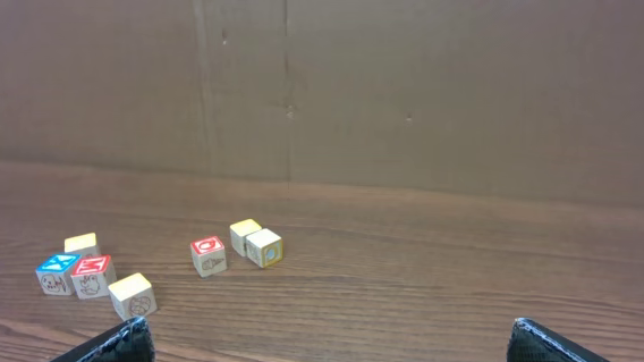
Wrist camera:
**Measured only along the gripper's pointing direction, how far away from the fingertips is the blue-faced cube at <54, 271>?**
22.8 cm

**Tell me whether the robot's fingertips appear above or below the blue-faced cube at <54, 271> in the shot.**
below

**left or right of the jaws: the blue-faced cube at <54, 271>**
left

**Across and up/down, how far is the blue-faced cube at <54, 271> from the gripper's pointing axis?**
27.3 cm to the left; 14.2 cm down

